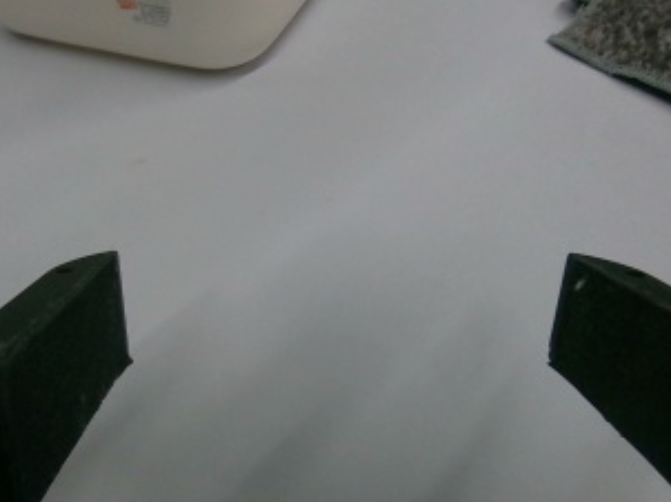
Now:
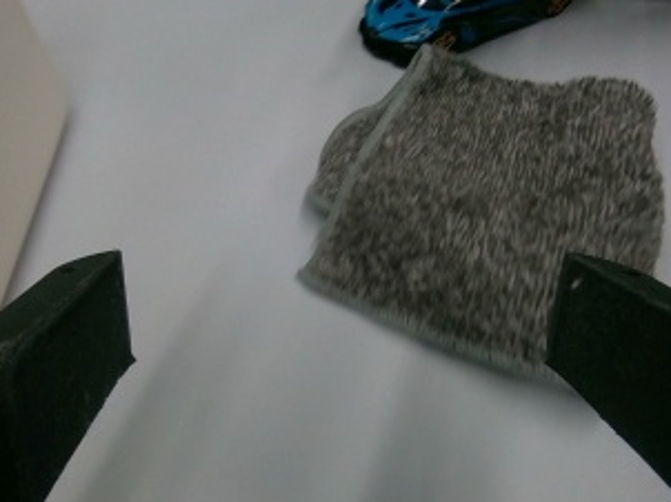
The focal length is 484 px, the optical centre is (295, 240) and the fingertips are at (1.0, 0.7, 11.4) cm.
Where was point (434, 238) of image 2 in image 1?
out of view
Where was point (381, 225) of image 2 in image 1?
[646, 2]
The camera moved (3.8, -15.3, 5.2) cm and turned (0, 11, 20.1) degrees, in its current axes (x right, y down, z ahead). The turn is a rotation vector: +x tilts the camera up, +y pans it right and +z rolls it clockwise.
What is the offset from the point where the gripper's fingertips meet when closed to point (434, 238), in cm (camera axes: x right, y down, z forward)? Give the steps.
In image 1: out of view, so can't triangulate
Depth by eye ~ 19.4 cm
Right of the camera = (x - centre x) * depth / focal length = (434 - 295) * 19.4 / 484 = 5.6 cm
Down from the camera = (y - centre y) * depth / focal length = (238 - 240) * 19.4 / 484 = -0.1 cm
Offset = (right, down, depth) - fingertips = (5.6, -0.1, 19.4) - (1.0, 0.7, 11.4) = (4.6, -0.8, 8.0) cm
If I closed now, would that point be between the fingertips? no
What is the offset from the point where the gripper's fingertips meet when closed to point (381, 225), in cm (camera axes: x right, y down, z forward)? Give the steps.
In image 1: (646, 2)
Lens distortion: small
With the camera's turn undone = (646, 2) rotated by (0, -11, -20.1) degrees = (433, -57)
Parallax in y = -57 - 225 = -282 px
Pixels from centre = -57 - 240 = -297 px
Depth = (focal length * move down - pixels from centre * move ahead) / parallax = (484 * (-15.3) - (-297) * 5.2) / (-282) = (-7405.2 - (-1544.4)) / (-282) = -5860.8 / (-282) = 20.8 cm
Right of the camera = (x - centre x) * depth / focal length = (381 - 295) * 20.8 / 484 = 3.7 cm
Down from the camera = (y - centre y) * depth / focal length = (225 - 240) * 20.8 / 484 = -0.6 cm
Offset = (right, down, depth) - fingertips = (3.7, -0.6, 20.8) - (1.0, 0.7, 11.4) = (2.7, -1.3, 9.4) cm
If I closed now, would that point be between the fingertips? no
